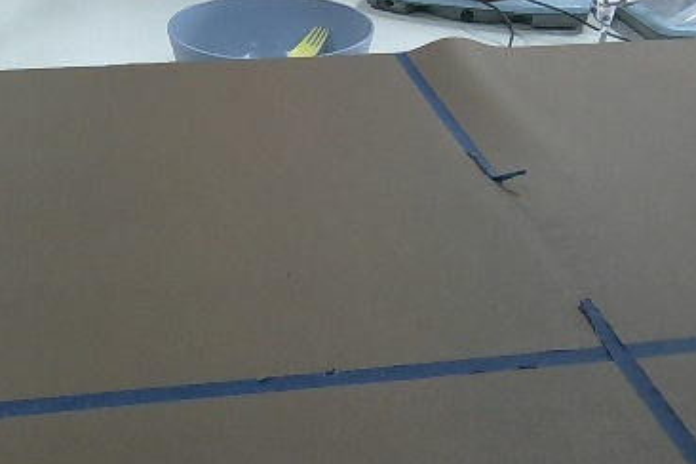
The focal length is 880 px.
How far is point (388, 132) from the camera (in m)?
0.619
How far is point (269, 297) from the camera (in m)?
0.447
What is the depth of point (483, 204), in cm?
53.2
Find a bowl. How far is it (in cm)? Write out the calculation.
Position in the image: (259, 25)
Edges: (168, 29), (371, 22)
Size in the image = √((371 - 168)² + (29 - 22)²) = 203 px
Real size ≈ 19.7 cm
Depth = focal length × real size / size in the image = 880 × 19.7 / 203 = 85.4 cm
